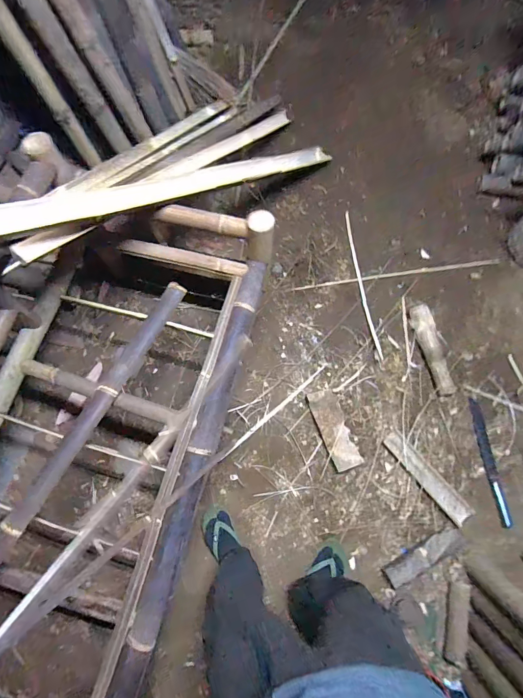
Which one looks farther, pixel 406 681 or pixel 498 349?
pixel 498 349

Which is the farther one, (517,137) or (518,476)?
(517,137)

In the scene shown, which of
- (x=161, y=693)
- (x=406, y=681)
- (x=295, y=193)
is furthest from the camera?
(x=295, y=193)

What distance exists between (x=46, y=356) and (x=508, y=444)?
1719mm

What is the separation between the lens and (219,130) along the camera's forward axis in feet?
5.13

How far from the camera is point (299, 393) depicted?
4.483ft

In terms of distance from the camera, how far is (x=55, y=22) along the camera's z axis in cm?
108.3

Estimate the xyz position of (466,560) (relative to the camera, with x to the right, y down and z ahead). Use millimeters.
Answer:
(664, 693, 1211)

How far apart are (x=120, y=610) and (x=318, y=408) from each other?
2.789 ft

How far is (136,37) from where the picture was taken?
133.0cm

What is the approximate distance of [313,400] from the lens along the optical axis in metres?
1.33

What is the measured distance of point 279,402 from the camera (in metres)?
1.36

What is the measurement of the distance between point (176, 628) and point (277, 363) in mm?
972

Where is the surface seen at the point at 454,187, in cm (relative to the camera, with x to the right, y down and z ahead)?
(80.8, -68.1, 162.9)

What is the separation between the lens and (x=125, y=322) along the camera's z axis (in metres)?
1.45

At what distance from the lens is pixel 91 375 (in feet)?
4.23

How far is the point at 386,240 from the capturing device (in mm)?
1590

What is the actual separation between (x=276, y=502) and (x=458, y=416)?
73.9cm

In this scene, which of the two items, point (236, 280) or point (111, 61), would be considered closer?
point (236, 280)

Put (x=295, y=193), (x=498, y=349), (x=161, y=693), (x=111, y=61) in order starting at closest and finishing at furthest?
1. (x=161, y=693)
2. (x=111, y=61)
3. (x=498, y=349)
4. (x=295, y=193)

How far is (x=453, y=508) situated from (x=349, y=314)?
2.537 feet

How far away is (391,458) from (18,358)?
1278 mm

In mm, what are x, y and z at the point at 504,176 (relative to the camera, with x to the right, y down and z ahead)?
(946, -676, 1530)
